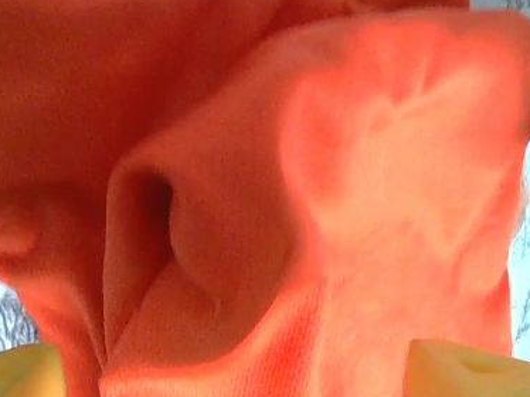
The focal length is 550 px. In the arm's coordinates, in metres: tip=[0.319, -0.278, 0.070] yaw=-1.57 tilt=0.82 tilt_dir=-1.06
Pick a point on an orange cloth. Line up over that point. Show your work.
Orange cloth: pixel (243, 183)
Going straight down, the gripper lands at: (184, 342)
Gap right in the picture ≈ 0.011 m
Gap up in the picture ≈ 0.029 m
Picture right, in the arm's axes = (cos(yaw), sin(yaw)) = (cos(-1.57), sin(-1.57)) = (0.001, -1.000)
Picture up, in the arm's axes = (-sin(yaw), cos(yaw)) = (1.000, 0.001)
Move = gap right × picture right + gap up × picture up = 0.011 × (0.001, -1.000) + 0.029 × (1.000, 0.001) = (0.029, -0.011) m
Goal = tip + move = (0.319, -0.278) + (0.029, -0.011) = (0.348, -0.289) m
Distance to move = √(0.029² + (-0.011)²) = 0.031 m
Lined up before moving (within 0.02 m)? 0.031 ≥ 0.02, so no
